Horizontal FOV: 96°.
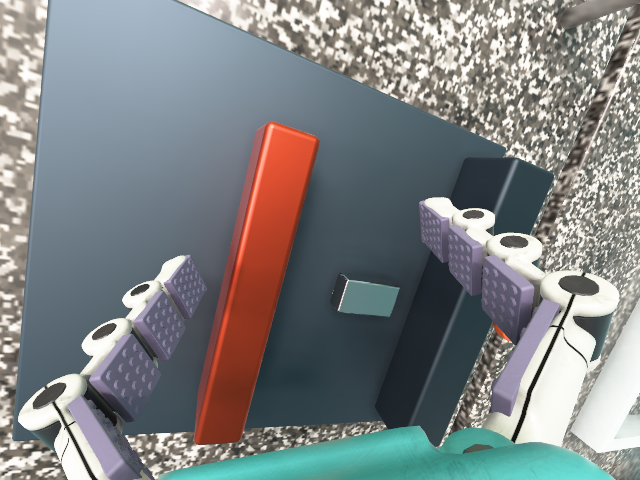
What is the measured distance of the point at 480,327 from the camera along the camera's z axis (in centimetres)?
23.2

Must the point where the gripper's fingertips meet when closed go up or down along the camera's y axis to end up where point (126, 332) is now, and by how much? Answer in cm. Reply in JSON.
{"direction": "down", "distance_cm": 2.9}

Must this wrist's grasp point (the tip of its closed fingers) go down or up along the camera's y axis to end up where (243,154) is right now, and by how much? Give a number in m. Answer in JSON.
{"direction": "up", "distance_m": 0.059}

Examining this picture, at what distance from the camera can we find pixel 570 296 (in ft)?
0.23

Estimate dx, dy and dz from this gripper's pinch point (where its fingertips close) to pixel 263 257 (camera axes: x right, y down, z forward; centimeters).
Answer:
(-2.5, 0.6, 1.1)

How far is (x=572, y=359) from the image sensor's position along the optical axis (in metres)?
0.06

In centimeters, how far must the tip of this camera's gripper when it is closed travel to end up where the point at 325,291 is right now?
9.4

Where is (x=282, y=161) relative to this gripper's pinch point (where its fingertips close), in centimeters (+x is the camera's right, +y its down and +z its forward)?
(-1.3, -4.4, 0.0)

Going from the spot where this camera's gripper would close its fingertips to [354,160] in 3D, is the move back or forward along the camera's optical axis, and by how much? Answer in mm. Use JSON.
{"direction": "forward", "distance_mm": 63}

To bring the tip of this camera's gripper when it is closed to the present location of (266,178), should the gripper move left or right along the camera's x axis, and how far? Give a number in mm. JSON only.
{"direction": "left", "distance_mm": 21}

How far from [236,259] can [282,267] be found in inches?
1.01

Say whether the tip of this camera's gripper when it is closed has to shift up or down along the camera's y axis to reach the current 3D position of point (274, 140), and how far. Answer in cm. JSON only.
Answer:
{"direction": "up", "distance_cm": 5.3}

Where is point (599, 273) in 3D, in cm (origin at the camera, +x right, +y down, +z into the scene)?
(39.6, 4.7, 41.1)

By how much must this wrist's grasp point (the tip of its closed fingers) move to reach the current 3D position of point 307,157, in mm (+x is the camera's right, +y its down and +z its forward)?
(0, -47, 3)

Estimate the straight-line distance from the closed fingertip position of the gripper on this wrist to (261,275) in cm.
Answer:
3.4

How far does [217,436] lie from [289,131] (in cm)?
18.9

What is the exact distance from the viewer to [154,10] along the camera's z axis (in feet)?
0.51

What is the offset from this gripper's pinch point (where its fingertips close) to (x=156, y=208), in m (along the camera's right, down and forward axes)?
(-0.095, -0.023, 0.030)

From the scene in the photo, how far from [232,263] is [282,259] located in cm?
2.9

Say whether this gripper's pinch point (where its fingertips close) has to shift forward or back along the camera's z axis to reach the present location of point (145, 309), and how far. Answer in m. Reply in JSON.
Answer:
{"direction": "back", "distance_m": 0.039}
